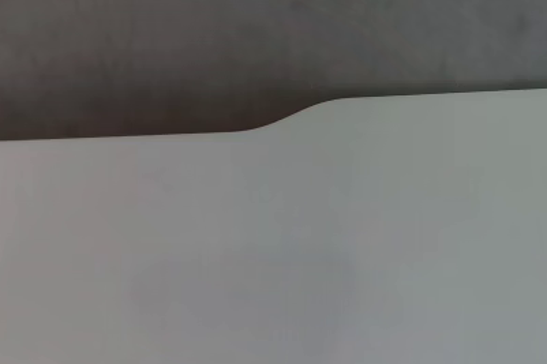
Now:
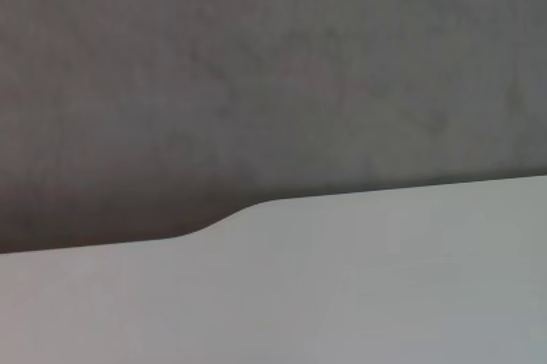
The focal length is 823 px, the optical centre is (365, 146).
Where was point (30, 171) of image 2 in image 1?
[100, 56]
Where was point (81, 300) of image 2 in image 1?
[152, 187]
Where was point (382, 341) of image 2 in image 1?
[452, 243]
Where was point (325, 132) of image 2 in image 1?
[399, 30]
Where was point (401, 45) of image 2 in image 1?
out of view
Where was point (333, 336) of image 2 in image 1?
[402, 235]
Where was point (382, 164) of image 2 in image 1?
[456, 66]
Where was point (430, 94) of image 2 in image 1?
out of view
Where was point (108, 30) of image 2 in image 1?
out of view
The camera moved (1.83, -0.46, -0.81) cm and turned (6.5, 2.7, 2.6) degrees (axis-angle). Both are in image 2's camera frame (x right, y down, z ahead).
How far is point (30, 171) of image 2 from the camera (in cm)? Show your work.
Match in image 1: (100, 56)
Lens distortion: small
Corrected for the turn = (100, 56) rotated by (-6.5, -2.7, -2.6) degrees = (56, 162)
Shift in x = 56 - 30 = 26 px
Pixels from centre = 56 - 365 = -309 px
Depth = (focal length · move right - pixels from centre · move ahead) / shift = (823 · 1.83 - (-309) · (-0.81)) / 26 = (1506.09 - 250.29) / 26 = 1255.8 / 26 = 48.3 cm
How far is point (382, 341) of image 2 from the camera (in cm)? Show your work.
Match in image 1: (452, 243)
Lens distortion: small
Corrected for the turn = (452, 243) rotated by (-6.5, -2.7, -2.6) degrees = (421, 335)
Shift in x = 421 - 382 = 39 px
Pixels from centre = 421 - 365 = 56 px
Depth = (focal length · move right - pixels from centre · move ahead) / shift = (823 · 1.83 - 56 · (-0.81)) / 39 = (1506.09 - (-45.36)) / 39 = 1551.45 / 39 = 39.8 cm
